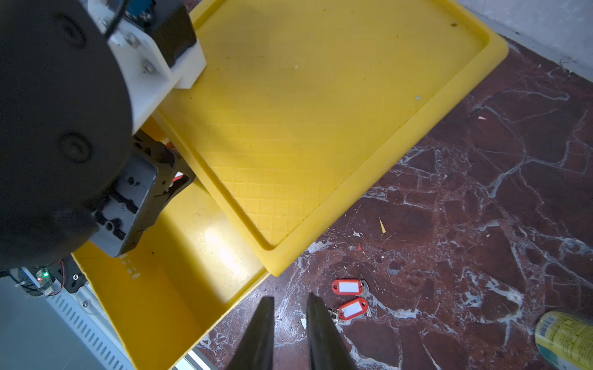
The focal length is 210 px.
For the fingertips to be even with the yellow plastic drawer @ (328, 82), the arm must advance 9.8 centimeters.
The gap from the gripper tips to the red-tagged key @ (353, 309) is around 28.9 centimeters.
The TCP, moving up or down in the tool frame to center on the yellow plastic drawer @ (328, 82), needs to go 8.3 centimeters up.
Horizontally, the yellow plastic drawer @ (328, 82) is offset from the gripper to the right.
